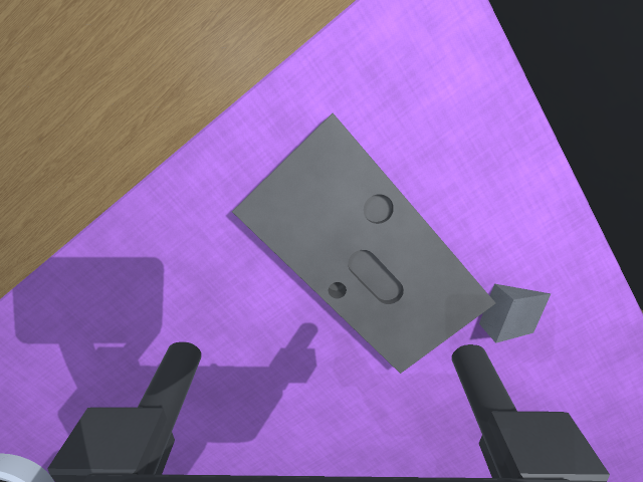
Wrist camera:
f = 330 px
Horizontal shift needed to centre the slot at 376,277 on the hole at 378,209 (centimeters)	5.5
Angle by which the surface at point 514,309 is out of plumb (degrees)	62
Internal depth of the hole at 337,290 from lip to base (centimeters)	1.5
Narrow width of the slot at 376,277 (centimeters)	2.3
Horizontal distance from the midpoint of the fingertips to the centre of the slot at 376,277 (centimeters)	5.1
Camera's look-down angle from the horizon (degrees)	72
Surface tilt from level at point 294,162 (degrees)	0
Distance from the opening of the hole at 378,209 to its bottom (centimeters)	0.6
